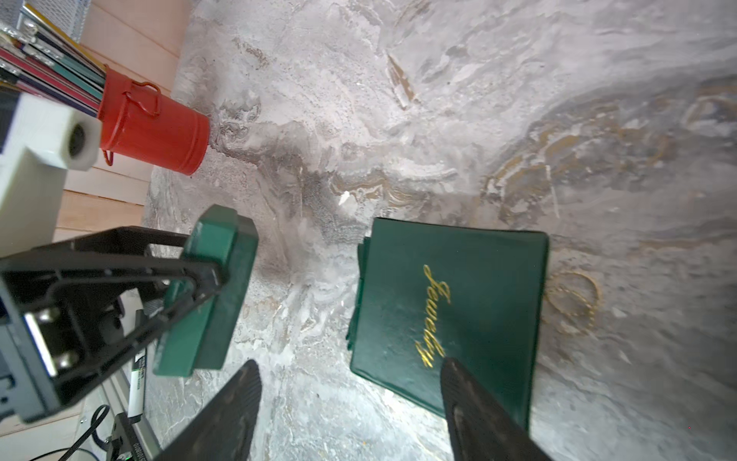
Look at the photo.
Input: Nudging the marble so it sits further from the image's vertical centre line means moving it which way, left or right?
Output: Right.
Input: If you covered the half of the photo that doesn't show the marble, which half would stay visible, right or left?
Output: Right.
